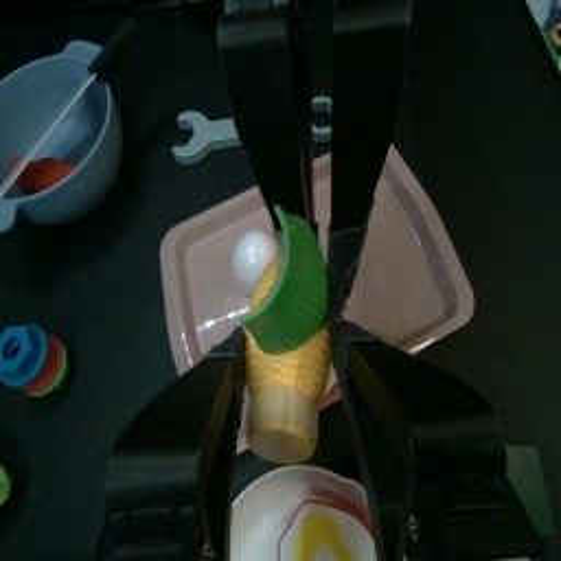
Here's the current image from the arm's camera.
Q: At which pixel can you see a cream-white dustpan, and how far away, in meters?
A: I can't spot any cream-white dustpan.
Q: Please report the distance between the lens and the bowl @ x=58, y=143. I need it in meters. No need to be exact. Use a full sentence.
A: The distance from the camera to the bowl @ x=58, y=143 comes out to 0.29 m.
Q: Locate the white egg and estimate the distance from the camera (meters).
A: x=257, y=261, 0.24 m
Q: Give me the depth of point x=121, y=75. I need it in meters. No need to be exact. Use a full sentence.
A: From where the picture was taken, point x=121, y=75 is about 0.35 m away.
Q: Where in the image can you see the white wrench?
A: x=209, y=139
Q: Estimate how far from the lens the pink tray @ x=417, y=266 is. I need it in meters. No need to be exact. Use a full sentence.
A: The camera is separated from the pink tray @ x=417, y=266 by 0.26 m.
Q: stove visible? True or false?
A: False
